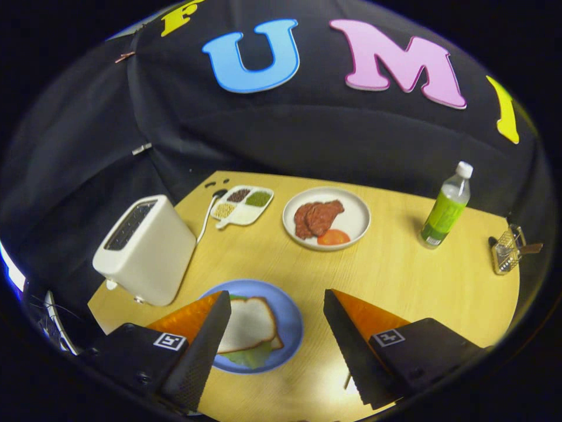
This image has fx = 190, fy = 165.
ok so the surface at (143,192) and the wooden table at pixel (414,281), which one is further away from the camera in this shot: The surface at (143,192).
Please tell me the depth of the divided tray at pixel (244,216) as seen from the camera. ~0.484 meters.
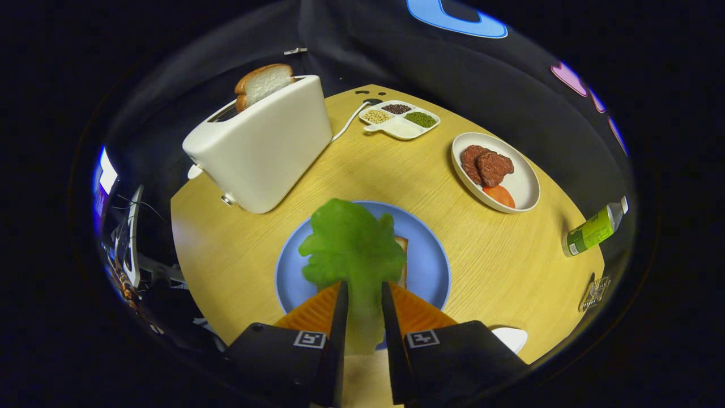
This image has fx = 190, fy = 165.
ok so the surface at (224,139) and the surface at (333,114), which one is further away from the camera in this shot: The surface at (333,114).
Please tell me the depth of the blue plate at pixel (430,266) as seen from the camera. ~0.196 meters.
